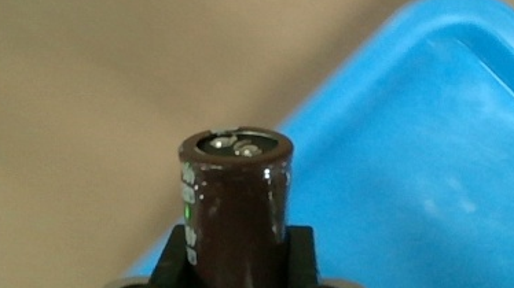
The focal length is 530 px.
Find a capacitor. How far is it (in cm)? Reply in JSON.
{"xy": [235, 255], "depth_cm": 12.6}
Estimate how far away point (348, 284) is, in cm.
14.1
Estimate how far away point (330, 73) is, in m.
0.28
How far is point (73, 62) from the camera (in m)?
0.30
